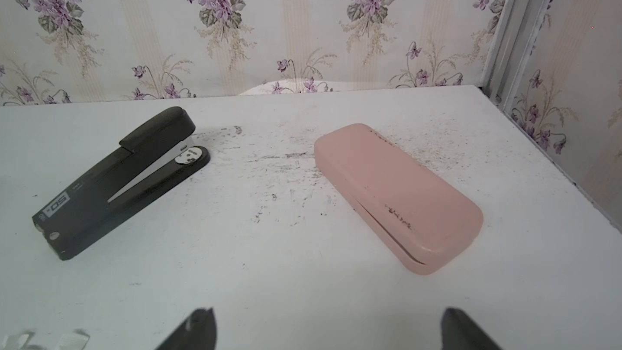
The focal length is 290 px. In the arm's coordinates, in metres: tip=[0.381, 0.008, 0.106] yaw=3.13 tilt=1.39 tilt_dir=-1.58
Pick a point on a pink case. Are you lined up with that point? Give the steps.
Pink case: pixel (398, 192)
Going straight down, the gripper lands: below the image
Gap right in the image ≈ 0.060 m
Gap up in the image ≈ 0.134 m
Image right, in the arm's axes = (cos(yaw), sin(yaw)) = (cos(3.13), sin(3.13)) = (-1.000, 0.012)
Image up, in the arm's axes = (-sin(yaw), cos(yaw)) = (-0.012, -1.000)
Move = gap right · image right + gap up · image up = 0.060 · (-1.000, 0.012) + 0.134 · (-0.012, -1.000) = (-0.062, -0.133) m
Target = tip + move = (0.381, 0.008) + (-0.062, -0.133) = (0.319, -0.125) m
Length of the move = √((-0.062)² + (-0.133)²) = 0.147 m
Lined up (within 0.02 m)? 0.147 ≥ 0.02, so no
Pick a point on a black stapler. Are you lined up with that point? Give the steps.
Black stapler: pixel (119, 184)
Going straight down, the gripper lands: below the image
Gap right in the image ≈ -0.183 m
Gap up in the image ≈ 0.146 m
Image right, in the arm's axes = (cos(yaw), sin(yaw)) = (cos(3.13), sin(3.13)) = (-1.000, 0.012)
Image up, in the arm's axes = (-sin(yaw), cos(yaw)) = (-0.012, -1.000)
Move = gap right · image right + gap up · image up = -0.183 · (-1.000, 0.012) + 0.146 · (-0.012, -1.000) = (0.181, -0.148) m
Target = tip + move = (0.381, 0.008) + (0.181, -0.148) = (0.562, -0.140) m
Length of the move = √(0.181² + (-0.148)²) = 0.234 m
Lined up (within 0.02 m)? 0.234 ≥ 0.02, so no
